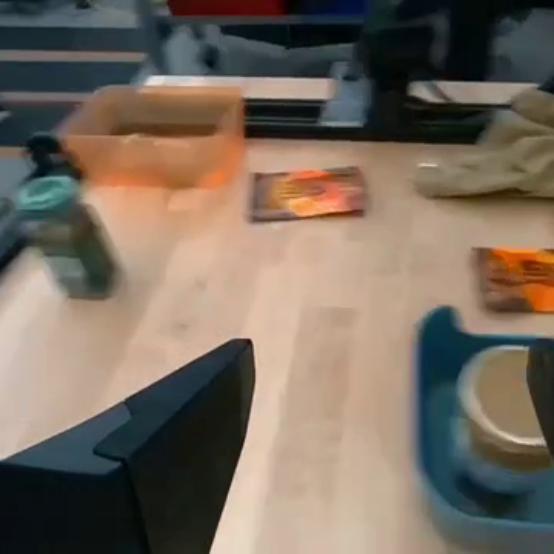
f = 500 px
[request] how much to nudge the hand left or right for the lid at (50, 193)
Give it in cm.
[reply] Left by 24.5 centimetres
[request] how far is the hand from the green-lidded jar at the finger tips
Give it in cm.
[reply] About 38.0 centimetres
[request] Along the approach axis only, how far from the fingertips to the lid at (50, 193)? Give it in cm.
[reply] About 29.9 centimetres
